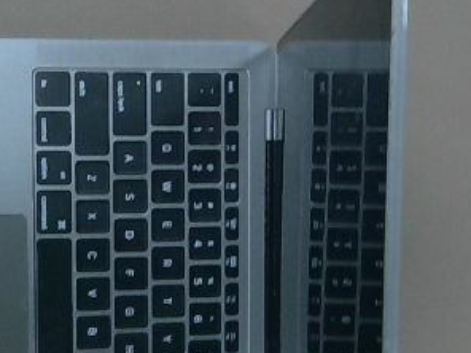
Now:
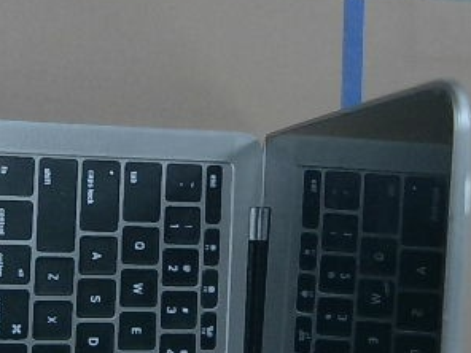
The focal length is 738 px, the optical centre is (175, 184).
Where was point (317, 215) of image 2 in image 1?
[326, 114]
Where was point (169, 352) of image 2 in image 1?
[197, 243]
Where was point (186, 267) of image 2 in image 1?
[210, 166]
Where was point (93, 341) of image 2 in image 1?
[129, 234]
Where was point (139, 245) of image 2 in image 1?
[166, 147]
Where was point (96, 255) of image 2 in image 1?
[128, 157]
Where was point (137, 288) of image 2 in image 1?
[166, 186]
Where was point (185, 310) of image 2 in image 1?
[210, 205]
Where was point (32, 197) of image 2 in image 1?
[70, 108]
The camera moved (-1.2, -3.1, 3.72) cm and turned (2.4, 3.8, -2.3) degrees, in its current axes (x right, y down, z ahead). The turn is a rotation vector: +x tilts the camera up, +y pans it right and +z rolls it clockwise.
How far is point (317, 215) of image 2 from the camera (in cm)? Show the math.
Match in image 1: (326, 114)
Lens distortion: small
Without the rotation = (326, 114) rotated by (-2.4, -3.8, 2.3) degrees = (277, 151)
Shift in y = 151 - 215 = -64 px
Pixels from centre = 151 - 184 = -33 px
Depth = (focal length * move down - pixels from centre * move ahead) / shift = (738 * (-3.1) - (-33) * 3.72) / (-64) = (-2287.8 - (-122.76)) / (-64) = -2165.04 / (-64) = 33.8 cm
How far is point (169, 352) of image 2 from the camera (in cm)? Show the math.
Match in image 1: (197, 243)
Lens distortion: small
Without the rotation = (197, 243) rotated by (-2.4, -3.8, 2.3) degrees = (145, 274)
Shift in y = 274 - 352 = -78 px
Pixels from centre = 274 - 184 = 90 px
Depth = (focal length * move down - pixels from centre * move ahead) / shift = (738 * (-3.1) - 90 * 3.72) / (-78) = (-2287.8 - 334.8) / (-78) = -2622.6 / (-78) = 33.6 cm
